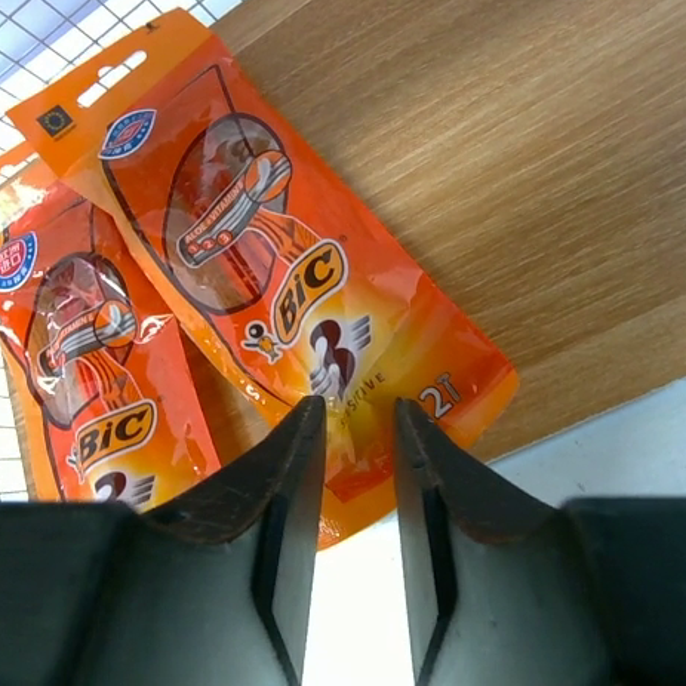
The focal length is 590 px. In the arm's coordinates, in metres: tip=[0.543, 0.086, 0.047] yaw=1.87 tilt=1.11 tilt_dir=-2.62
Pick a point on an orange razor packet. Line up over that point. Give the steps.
Orange razor packet: pixel (276, 267)
Spot straight below the gripper: (357, 403)
Offset right in the image ≈ -0.023 m
Offset up in the image ≈ 0.038 m
Image right, in the arm's axes = (cos(yaw), sin(yaw)) = (cos(1.87), sin(1.87)) = (-0.295, 0.956)
Image up, in the arm's axes = (-sin(yaw), cos(yaw)) = (-0.956, -0.295)
Move = offset right × image right + offset up × image up = -0.023 × (-0.295, 0.956) + 0.038 × (-0.956, -0.295) = (-0.030, -0.033) m
Target = tip + move = (0.543, 0.086) + (-0.030, -0.033) = (0.513, 0.053) m
Length of the move = √((-0.030)² + (-0.033)²) = 0.045 m
Lined up to begin with (within 0.02 m)? 0.045 ≥ 0.02, so no
